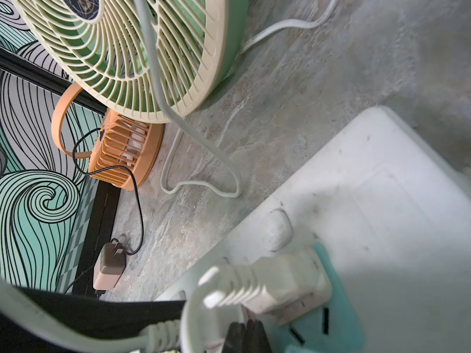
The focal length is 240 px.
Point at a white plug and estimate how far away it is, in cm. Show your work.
Position in the image: (293, 287)
Opposite edges: (203, 303), (328, 279)
Apparent span = sqrt((328 - 203)**2 + (303 - 279)**2) = 127 px
Actual span ~ 4.9 cm
Depth = focal length * actual span / apparent span = 240 * 4.9 / 127 = 9.3 cm
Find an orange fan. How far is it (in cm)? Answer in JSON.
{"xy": [129, 143], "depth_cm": 34.5}
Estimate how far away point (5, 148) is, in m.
0.536
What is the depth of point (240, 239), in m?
0.135
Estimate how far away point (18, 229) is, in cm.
53.3
